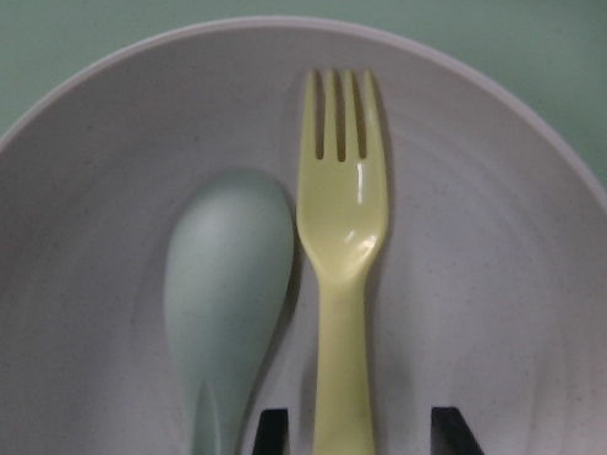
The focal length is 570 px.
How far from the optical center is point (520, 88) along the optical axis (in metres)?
0.162

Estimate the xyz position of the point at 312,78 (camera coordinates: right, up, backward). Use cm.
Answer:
(0.2, 4.0, -15.3)

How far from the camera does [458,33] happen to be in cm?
16.4

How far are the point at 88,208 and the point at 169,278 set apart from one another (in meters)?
0.032

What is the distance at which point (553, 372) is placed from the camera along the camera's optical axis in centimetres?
15.5

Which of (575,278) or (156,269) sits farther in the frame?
(156,269)

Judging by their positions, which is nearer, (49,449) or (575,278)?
(575,278)

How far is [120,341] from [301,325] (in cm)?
5.6

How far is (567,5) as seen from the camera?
16.0 cm

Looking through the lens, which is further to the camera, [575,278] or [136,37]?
[136,37]

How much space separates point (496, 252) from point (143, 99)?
10.6 centimetres

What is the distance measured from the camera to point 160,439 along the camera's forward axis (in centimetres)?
17.3

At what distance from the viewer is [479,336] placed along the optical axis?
16.1 centimetres

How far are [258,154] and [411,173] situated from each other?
0.044 m

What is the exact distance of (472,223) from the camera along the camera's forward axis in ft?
0.519

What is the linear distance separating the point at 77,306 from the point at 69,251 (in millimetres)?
17

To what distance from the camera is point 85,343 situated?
17.2 centimetres

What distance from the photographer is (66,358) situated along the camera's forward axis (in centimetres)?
17.2

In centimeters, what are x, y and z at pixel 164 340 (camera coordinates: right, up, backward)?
(-4.2, -3.5, -17.3)

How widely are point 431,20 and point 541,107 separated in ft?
0.132

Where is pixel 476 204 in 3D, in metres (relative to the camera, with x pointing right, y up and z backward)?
(0.048, 0.006, -0.157)
